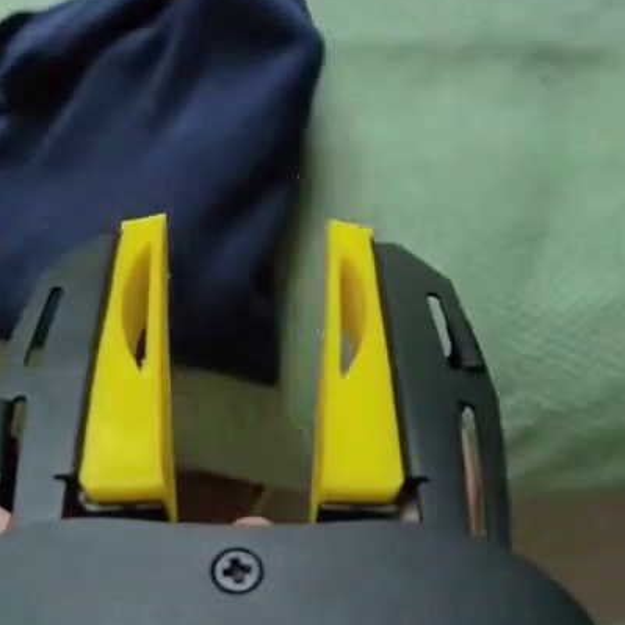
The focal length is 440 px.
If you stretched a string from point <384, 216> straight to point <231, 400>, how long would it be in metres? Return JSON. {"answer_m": 0.124}
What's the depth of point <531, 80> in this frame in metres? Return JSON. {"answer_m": 0.209}
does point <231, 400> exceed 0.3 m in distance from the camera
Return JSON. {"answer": false}
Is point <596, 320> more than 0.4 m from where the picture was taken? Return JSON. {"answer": false}
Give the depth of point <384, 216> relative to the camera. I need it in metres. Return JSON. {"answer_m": 0.216}
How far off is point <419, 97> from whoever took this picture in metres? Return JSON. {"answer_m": 0.217}
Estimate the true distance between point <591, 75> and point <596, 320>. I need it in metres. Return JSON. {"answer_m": 0.139}
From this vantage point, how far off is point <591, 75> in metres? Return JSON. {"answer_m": 0.206}
